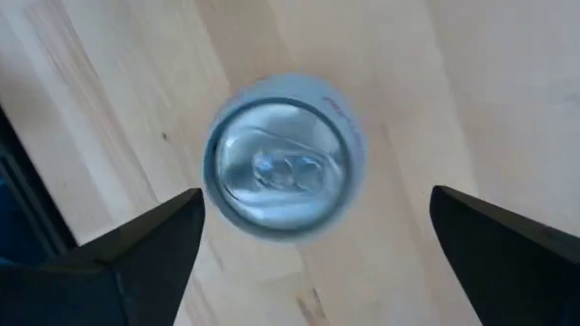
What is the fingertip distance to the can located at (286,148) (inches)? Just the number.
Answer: 0.9
